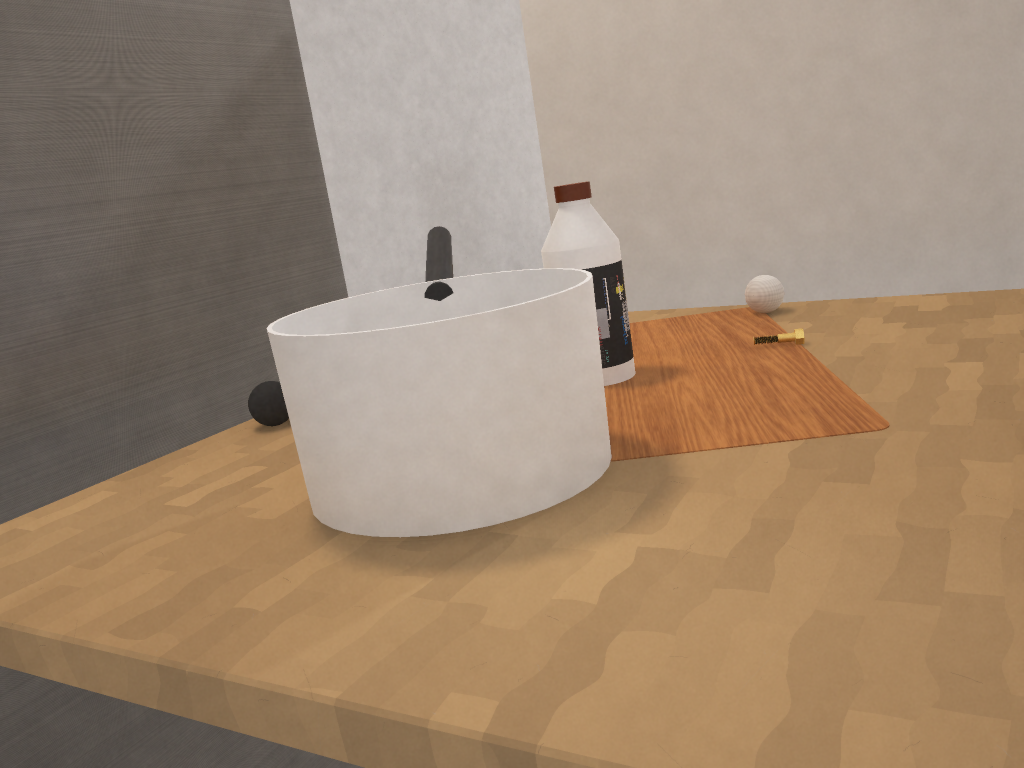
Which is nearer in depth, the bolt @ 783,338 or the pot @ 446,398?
That's the pot.
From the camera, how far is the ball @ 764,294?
89.5 centimetres.
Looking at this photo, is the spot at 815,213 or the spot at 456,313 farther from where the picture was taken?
The spot at 815,213 is the more distant one.
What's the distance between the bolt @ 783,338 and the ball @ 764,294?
My estimate is 14.3 centimetres.
